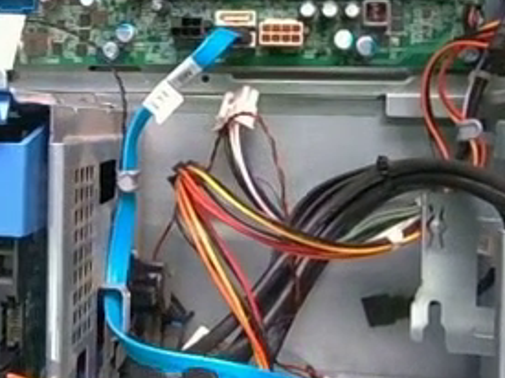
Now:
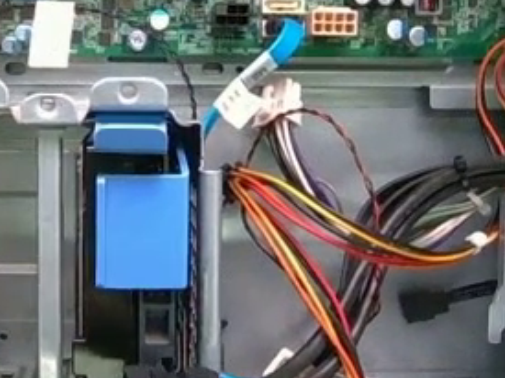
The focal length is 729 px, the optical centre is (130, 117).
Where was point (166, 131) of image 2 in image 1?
[7, 106]
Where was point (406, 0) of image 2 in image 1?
[351, 12]
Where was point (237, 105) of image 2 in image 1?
[167, 104]
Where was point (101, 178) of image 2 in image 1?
out of view
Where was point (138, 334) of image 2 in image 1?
out of view
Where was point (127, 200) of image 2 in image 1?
out of view
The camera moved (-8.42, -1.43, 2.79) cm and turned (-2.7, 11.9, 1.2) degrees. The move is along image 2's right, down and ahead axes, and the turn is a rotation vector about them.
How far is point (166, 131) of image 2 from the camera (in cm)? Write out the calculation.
Match in image 1: (7, 106)
Lens distortion: small
With the camera's turn undone = (7, 106) rotated by (2.7, -11.9, -1.2) degrees = (-158, 74)
Parallax in x = -158 − 166 = -324 px
Pixels from centre = -158 − 130 = -288 px
Depth = (focal length × move right − pixels from centre × move ahead) / parallax = (729 × (-8.42) − (-288) × 2.79) / (-324) = (-6138.18 − (-803.52)) / (-324) = -5334.66 / (-324) = 16.5 cm
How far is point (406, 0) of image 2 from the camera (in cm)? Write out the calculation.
Match in image 1: (351, 12)
Lens distortion: small
With the camera's turn undone = (351, 12) rotated by (2.7, -11.9, -1.2) degrees = (192, -22)
Parallax in x = 192 − 406 = -214 px
Pixels from centre = 192 − 130 = 62 px
Depth = (focal length × move right − pixels from centre × move ahead) / parallax = (729 × (-8.42) − 62 × 2.79) / (-214) = (-6138.18 − 172.98) / (-214) = -6311.16 / (-214) = 29.5 cm
